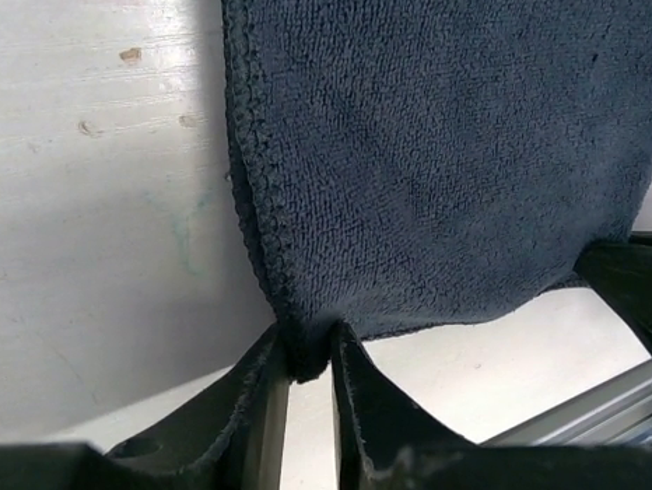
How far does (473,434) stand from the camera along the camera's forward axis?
0.252 m

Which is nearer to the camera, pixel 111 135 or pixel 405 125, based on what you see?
pixel 111 135

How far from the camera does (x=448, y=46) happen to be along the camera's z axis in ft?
0.404

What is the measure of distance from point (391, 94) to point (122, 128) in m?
0.058

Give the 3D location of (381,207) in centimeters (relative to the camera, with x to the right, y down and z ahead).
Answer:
(1.4, -0.9, 13.7)

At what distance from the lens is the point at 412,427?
0.079m

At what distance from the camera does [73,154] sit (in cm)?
10.5

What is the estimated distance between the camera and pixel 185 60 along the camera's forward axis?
106 millimetres

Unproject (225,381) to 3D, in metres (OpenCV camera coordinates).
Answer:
(-0.019, 0.025, 0.102)

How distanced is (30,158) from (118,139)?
0.016 metres

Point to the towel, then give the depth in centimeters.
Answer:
[472,109], 13.6 centimeters

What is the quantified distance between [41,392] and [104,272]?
3.5cm

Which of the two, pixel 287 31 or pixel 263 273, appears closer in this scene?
pixel 287 31

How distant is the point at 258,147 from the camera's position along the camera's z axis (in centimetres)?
11.3

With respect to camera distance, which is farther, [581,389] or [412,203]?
[581,389]

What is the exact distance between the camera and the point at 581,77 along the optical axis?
0.147m

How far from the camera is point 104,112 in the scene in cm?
10.4

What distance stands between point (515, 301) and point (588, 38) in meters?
0.086
